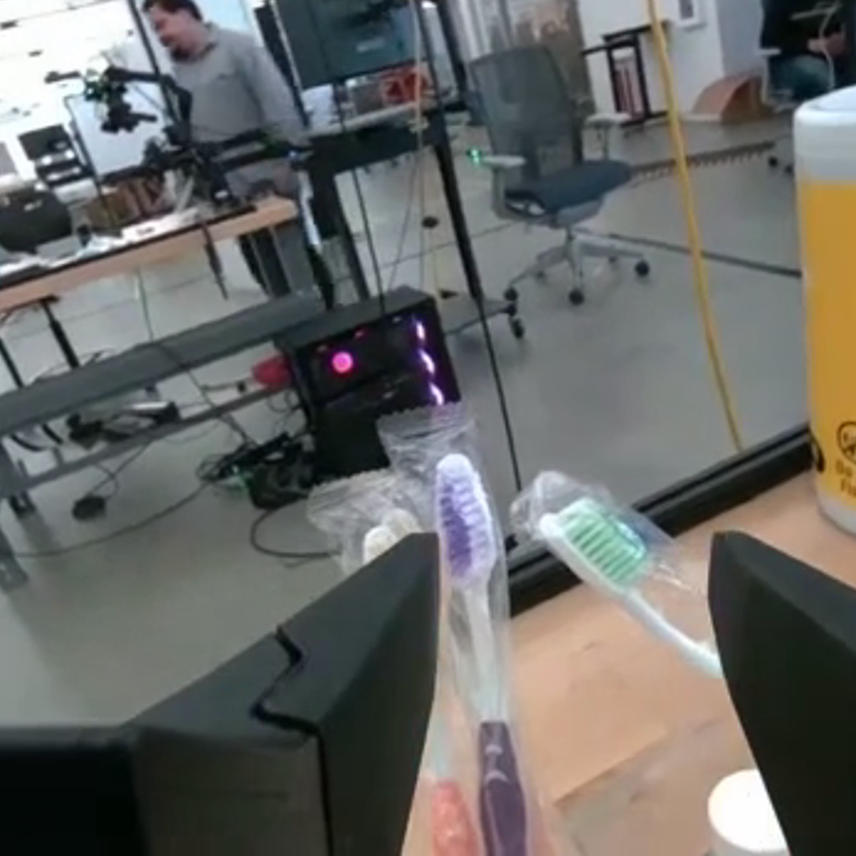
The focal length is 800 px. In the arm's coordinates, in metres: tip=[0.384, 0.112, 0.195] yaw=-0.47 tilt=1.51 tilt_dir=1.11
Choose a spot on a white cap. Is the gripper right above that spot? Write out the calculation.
White cap: at (746, 815)
Where the gripper would land: below the picture
Error right in the picture ≈ 0.046 m
Error up in the picture ≈ 0.111 m
Picture right, in the arm's axes = (cos(yaw), sin(yaw)) = (cos(-0.47), sin(-0.47)) = (0.892, -0.453)
Picture up, in the arm's axes = (-sin(yaw), cos(yaw)) = (0.453, 0.892)
Move = error right * picture right + error up * picture up = 0.046 * (0.892, -0.453) + 0.111 * (0.453, 0.892) = (0.091, 0.078) m
Goal = tip + move = (0.384, 0.112) + (0.091, 0.078) = (0.475, 0.190) m
Distance to move = sqrt(0.091^2 + 0.078^2) = 0.120 m
Lined up (within 0.02 m)? 0.120 >= 0.02, so no
